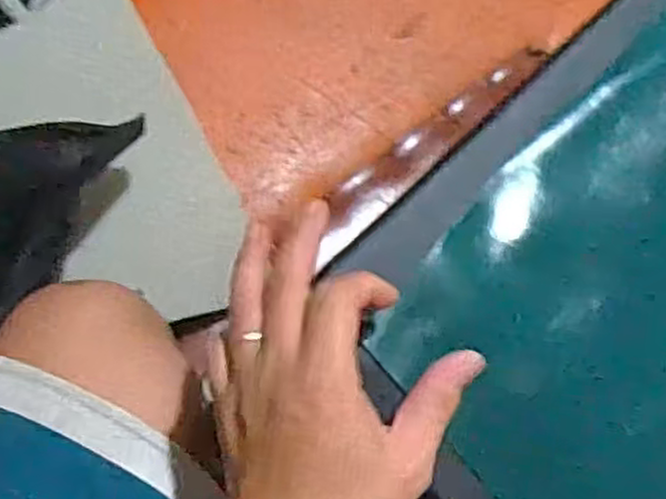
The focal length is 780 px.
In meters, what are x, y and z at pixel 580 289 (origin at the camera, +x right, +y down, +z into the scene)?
(0.134, 0.023, 0.438)

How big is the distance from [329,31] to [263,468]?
0.540 metres

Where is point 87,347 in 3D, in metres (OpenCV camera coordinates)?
(-0.154, 0.061, 0.471)

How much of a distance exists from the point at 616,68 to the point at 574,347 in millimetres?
162

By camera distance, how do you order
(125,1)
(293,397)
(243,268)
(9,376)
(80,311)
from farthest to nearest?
(125,1), (80,311), (9,376), (243,268), (293,397)

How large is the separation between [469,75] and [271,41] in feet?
0.628

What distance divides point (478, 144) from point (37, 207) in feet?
1.044

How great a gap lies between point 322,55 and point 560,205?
0.389m

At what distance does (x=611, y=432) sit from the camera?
0.426 metres

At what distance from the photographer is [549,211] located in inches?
17.48

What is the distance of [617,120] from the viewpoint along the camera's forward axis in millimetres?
460

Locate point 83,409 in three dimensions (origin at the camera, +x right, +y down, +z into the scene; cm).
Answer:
(-14.8, 9.5, 44.1)

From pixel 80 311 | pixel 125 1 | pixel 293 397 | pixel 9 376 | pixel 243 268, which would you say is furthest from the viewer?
pixel 125 1

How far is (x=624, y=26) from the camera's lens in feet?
1.560

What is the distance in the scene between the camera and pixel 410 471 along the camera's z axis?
34.5cm

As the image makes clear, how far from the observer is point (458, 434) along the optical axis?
40.9 cm

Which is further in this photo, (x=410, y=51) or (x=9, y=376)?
(x=410, y=51)

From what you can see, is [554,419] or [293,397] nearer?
[293,397]

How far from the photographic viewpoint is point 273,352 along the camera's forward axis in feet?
1.162

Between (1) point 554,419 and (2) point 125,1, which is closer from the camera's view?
(1) point 554,419

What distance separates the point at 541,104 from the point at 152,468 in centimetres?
30.9

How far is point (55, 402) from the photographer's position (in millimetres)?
438

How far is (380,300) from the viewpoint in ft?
1.228
